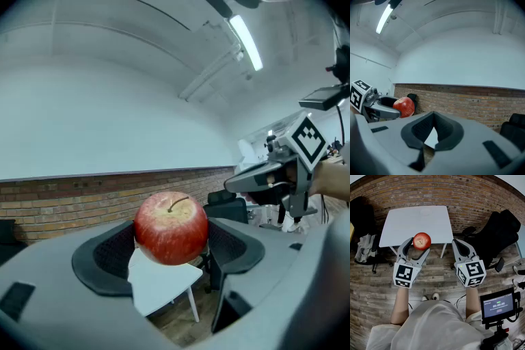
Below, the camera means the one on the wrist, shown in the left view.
Query: i need the depth for the apple near (171, 227)
(in inches)
Result: 2.8
Query: Of the surface at (214, 187) and the surface at (226, 202), which lies nearer to the camera?
Result: surface at (226, 202)
Query: Find the difference in distance from the camera, the surface at (239, 110) versus the surface at (174, 170). (in inches)
Result: 43.4
Query: The surface at (106, 158) is how far from the camera? (in inches)
Result: 26.4
